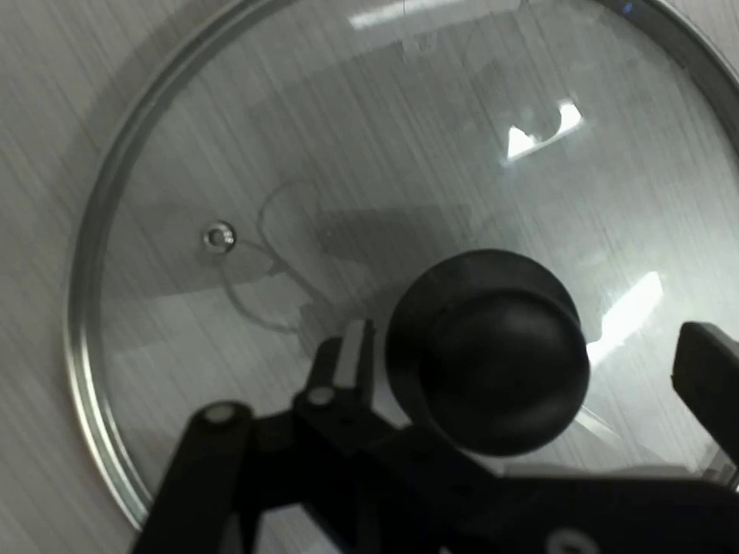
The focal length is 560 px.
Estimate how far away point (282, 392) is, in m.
0.195
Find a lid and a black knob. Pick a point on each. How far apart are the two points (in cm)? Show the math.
Lid: at (369, 137), depth ≈ 18.6 cm
Black knob: at (486, 348), depth ≈ 13.8 cm
Offset in the image plane ≈ 7.1 cm
Depth offset = 18.6 - 13.8 = 4.8 cm
Total distance = √(offset in the image plane² + depth offset²) = √(7.1² + 4.8²) = 8.6 cm
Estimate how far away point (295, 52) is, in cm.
17.9
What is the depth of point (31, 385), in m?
0.184
